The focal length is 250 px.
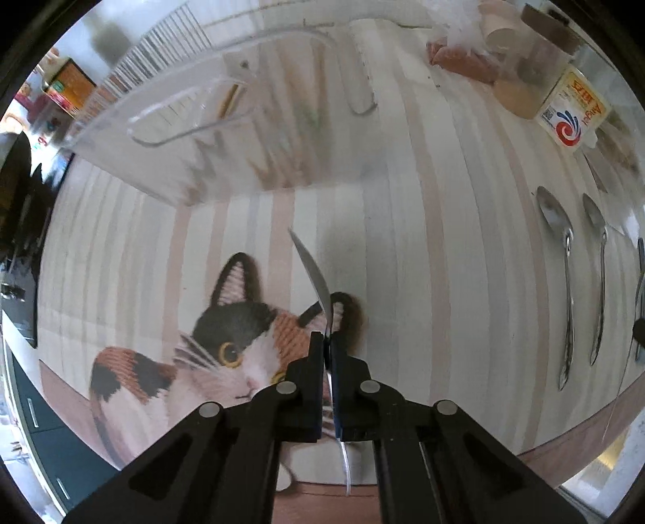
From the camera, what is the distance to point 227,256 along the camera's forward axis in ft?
0.457

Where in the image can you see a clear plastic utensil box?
(226, 133)

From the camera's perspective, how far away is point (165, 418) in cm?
12.1

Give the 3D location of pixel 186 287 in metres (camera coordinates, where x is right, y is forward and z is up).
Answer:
(-0.086, 0.139, -0.009)

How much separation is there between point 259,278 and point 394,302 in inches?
2.94

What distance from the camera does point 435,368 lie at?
113 mm

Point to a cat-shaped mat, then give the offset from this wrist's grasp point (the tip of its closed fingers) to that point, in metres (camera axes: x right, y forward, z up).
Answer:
[226, 347], offset (-0.055, -0.001, -0.008)

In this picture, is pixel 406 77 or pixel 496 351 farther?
pixel 406 77

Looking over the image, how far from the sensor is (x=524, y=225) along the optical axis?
120 mm

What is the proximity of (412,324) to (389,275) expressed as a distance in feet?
0.094

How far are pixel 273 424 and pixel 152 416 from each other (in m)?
0.139

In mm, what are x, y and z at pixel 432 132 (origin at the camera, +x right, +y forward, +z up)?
(79, 141, 102)

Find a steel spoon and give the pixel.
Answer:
(313, 274)

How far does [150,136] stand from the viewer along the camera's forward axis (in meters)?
0.184

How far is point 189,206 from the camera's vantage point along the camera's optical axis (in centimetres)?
15.2

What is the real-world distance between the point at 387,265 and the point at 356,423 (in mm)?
84

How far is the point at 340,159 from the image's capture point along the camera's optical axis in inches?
5.67

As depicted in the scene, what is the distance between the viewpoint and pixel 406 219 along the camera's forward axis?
0.431ft

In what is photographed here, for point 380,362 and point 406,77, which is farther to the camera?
point 406,77

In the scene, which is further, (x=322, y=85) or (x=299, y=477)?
(x=322, y=85)
